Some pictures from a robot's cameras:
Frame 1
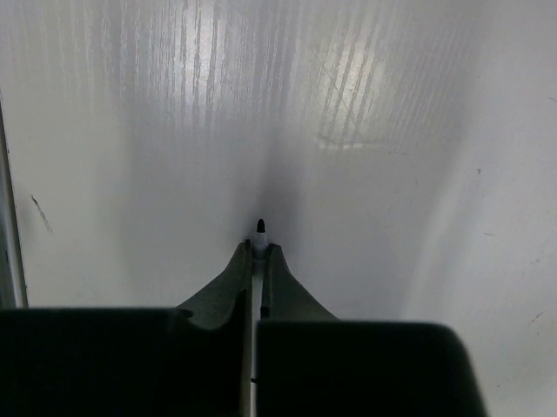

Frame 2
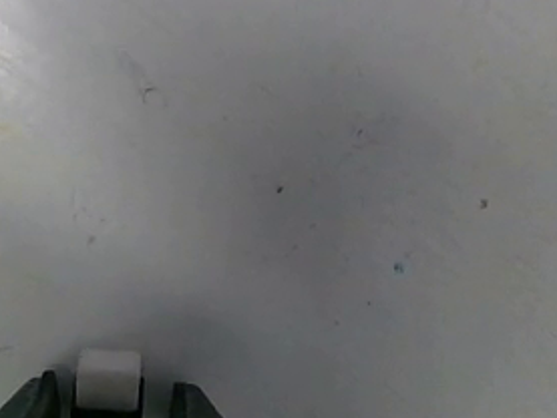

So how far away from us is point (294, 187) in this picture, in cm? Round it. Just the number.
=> 13
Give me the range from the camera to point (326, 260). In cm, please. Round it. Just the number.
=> 14
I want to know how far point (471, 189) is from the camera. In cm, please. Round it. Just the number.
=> 14
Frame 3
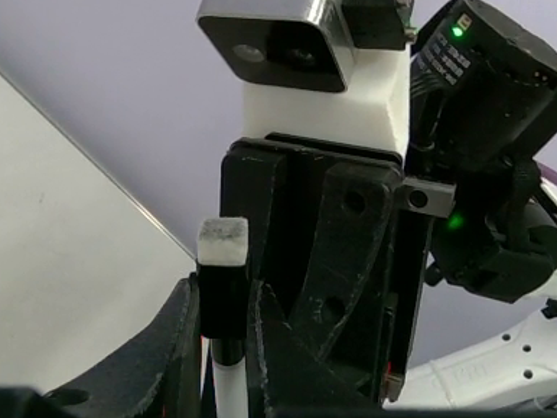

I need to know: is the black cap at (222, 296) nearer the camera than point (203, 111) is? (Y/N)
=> Y
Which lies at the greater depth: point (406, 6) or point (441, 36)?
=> point (441, 36)
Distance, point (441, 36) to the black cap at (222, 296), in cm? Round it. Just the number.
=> 16
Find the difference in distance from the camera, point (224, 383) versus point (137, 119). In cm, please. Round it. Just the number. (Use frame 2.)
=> 2
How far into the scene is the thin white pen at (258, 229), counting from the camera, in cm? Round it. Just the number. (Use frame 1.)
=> 15
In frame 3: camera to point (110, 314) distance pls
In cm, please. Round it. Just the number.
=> 59
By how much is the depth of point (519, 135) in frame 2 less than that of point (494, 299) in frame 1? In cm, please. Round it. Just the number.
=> 2
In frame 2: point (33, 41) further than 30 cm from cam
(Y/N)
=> N
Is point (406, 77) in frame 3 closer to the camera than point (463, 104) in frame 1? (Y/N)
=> N
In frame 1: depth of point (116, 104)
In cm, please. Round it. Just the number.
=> 13
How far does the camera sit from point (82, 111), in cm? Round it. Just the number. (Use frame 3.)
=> 79
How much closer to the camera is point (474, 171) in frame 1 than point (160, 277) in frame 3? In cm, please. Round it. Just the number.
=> 56
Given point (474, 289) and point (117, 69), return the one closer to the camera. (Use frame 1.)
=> point (117, 69)
